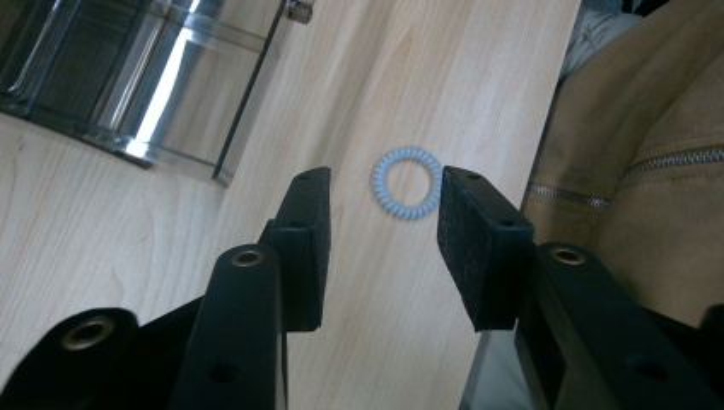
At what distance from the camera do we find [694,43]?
10.80 inches

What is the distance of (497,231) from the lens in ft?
0.250

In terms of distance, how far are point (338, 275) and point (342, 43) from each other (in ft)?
0.574

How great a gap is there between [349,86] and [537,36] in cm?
15.5

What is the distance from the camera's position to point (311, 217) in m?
0.083

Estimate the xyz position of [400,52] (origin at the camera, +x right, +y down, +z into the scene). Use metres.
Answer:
(0.029, -0.118, 0.285)

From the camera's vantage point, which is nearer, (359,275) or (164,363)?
(164,363)

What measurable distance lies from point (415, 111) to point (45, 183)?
10.70 inches

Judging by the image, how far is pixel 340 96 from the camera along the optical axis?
27.8 centimetres

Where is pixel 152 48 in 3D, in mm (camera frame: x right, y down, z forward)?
(-157, -118, 276)

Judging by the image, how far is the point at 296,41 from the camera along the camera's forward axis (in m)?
0.281

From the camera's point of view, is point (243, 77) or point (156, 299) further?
point (243, 77)

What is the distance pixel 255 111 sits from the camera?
0.891ft

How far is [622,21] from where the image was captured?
361 mm

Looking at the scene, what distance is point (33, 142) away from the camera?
264 mm

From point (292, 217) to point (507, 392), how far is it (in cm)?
27.3

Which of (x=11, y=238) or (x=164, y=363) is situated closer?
(x=164, y=363)
